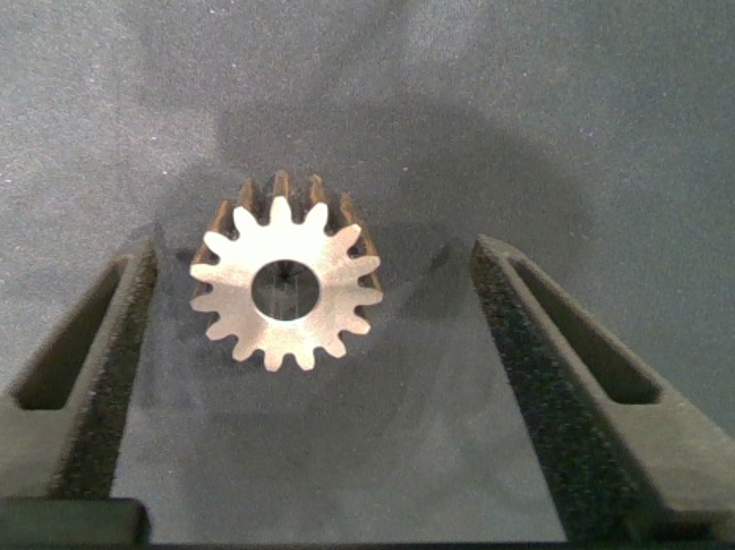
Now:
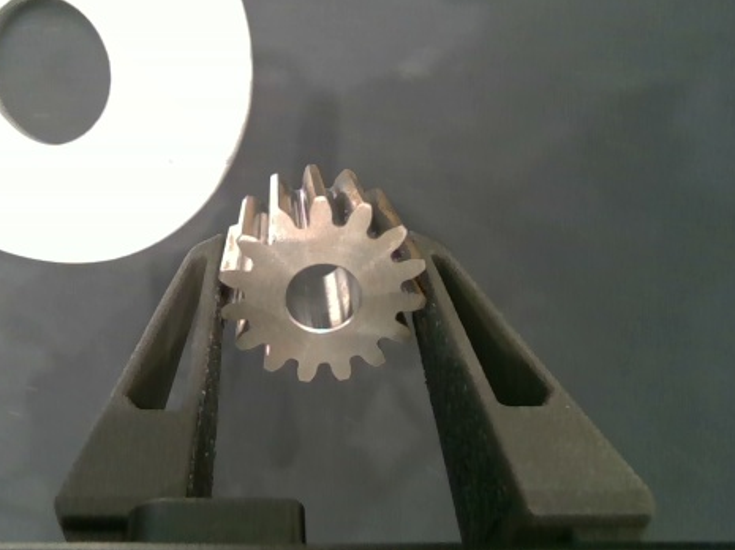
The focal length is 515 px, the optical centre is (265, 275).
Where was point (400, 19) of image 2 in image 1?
out of view
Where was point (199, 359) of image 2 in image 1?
on the gripper
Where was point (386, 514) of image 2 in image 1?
[335, 449]
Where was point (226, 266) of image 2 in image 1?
moved
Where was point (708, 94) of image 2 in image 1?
out of view
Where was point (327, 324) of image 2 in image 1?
moved
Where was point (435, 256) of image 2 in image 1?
on the gripper
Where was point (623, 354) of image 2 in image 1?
[708, 167]
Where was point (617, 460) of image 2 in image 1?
on the gripper
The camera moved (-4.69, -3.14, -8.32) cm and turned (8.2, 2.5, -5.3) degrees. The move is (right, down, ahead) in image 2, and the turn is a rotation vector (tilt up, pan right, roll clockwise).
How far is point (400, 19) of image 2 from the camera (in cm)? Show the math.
Same point in image 1: out of view, so can't triangulate
Depth by eye ≈ 17.8 cm
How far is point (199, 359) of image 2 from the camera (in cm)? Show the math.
Same point in image 1: it moves with the camera, so can't triangulate
Depth by eye ≈ 8.3 cm
